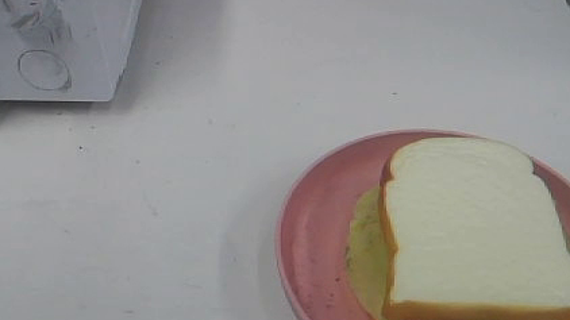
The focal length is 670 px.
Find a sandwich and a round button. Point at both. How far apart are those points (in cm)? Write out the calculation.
Sandwich: at (463, 263), depth ≈ 37.6 cm
Round button: at (43, 70), depth ≈ 49.7 cm
Offset across the image ≈ 30.5 cm
Depth offset = 49.7 - 37.6 = 12.1 cm
Straight-line distance = √(offset across the image² + depth offset²) = √(30.5² + 12.1²) = 32.8 cm
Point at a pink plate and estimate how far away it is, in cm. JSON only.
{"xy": [319, 205], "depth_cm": 45.4}
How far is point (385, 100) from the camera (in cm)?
55.0
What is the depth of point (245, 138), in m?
0.52
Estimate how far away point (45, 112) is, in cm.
53.7
